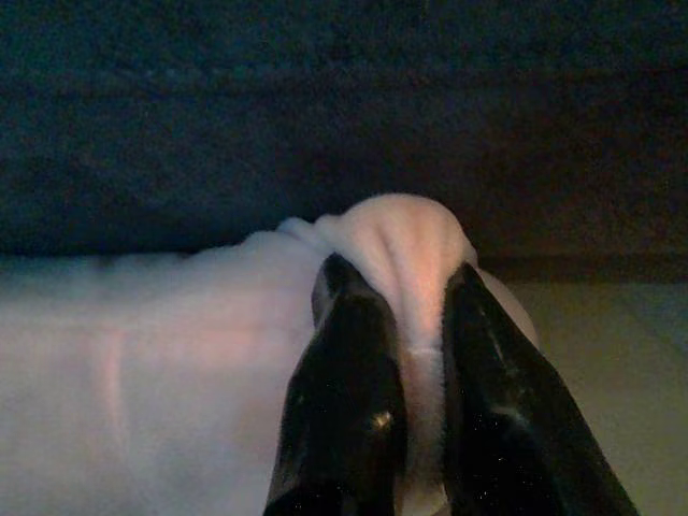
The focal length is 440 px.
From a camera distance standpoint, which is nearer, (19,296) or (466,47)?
(466,47)

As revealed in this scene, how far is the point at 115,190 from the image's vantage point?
0.119 metres

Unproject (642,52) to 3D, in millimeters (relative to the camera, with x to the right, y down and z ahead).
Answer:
(48, -32, 68)

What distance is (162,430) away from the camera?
10.5 cm

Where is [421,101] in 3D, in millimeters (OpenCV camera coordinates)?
(14, -27, 78)

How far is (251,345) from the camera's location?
10.4cm

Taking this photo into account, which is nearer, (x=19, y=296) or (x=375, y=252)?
(x=375, y=252)

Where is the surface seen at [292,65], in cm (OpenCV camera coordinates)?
(-0.8, -3.3, 7.5)

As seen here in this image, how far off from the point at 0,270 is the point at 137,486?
0.315 feet

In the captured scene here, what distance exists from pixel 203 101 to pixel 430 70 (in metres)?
0.046

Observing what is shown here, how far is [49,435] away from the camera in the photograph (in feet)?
0.368

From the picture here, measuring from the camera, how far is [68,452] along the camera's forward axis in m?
0.110

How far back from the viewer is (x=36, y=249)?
0.507 feet

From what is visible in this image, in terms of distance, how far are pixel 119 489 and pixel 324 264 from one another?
3.06 inches

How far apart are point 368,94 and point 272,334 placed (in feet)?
0.195

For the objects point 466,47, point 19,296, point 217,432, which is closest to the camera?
point 466,47

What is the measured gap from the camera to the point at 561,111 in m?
0.078

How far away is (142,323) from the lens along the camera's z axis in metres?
0.116

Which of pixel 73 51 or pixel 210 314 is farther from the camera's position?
pixel 210 314

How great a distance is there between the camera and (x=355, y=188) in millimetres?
108

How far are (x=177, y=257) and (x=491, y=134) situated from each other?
0.104 meters

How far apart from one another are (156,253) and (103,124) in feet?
0.203

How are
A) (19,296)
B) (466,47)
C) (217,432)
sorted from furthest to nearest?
(19,296), (217,432), (466,47)
